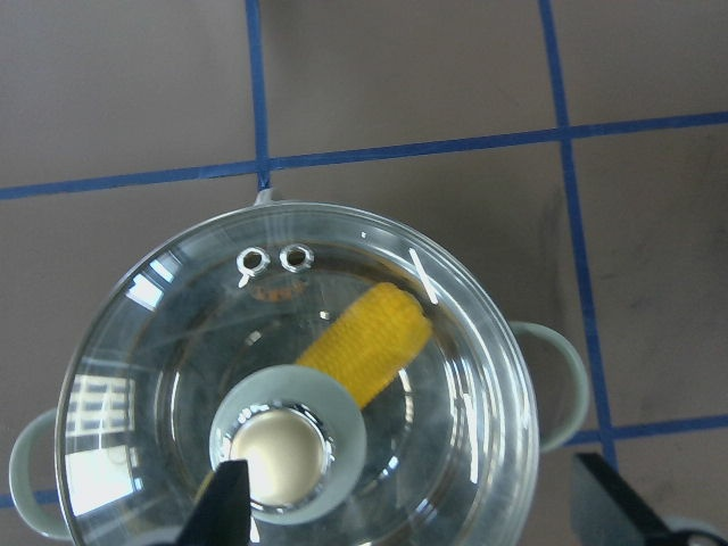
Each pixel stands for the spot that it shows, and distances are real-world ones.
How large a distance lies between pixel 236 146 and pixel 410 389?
23.5cm

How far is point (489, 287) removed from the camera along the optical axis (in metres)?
0.409

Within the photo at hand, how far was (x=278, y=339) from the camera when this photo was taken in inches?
14.61

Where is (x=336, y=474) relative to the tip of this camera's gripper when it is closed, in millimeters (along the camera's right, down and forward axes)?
(-25, 26, 59)

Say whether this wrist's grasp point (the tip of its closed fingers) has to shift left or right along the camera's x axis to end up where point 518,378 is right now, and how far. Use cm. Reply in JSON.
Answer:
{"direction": "right", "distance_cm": 6.5}

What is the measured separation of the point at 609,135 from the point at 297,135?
25.1cm

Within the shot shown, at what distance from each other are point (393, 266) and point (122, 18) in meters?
0.333

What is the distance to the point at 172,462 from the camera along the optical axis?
31.8cm

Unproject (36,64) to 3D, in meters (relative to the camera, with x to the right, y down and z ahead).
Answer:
(-0.277, -0.170, 0.432)

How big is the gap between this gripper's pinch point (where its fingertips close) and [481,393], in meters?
0.146

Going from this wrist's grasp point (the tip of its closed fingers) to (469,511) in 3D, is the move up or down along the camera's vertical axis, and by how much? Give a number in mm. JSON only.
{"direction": "down", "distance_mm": 74}

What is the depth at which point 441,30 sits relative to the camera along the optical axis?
0.433 meters

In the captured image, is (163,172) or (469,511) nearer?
(469,511)

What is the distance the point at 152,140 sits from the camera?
0.424m

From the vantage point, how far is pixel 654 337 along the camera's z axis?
40.3cm

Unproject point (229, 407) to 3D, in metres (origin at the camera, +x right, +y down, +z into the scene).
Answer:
(-0.063, 0.061, 0.233)

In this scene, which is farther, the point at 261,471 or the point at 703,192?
the point at 703,192

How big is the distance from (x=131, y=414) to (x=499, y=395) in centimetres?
20.4

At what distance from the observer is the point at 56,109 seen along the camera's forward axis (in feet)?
1.403

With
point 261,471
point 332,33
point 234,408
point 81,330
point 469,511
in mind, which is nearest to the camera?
point 261,471

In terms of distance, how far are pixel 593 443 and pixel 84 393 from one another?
345 millimetres

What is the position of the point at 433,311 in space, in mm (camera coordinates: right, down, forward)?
(37, 24, 306)

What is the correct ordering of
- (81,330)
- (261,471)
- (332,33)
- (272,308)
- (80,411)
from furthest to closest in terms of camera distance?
(332,33)
(81,330)
(272,308)
(80,411)
(261,471)

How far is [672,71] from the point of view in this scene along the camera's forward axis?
1.404ft

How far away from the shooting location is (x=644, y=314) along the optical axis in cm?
40.5

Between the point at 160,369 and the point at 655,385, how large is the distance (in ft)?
1.160
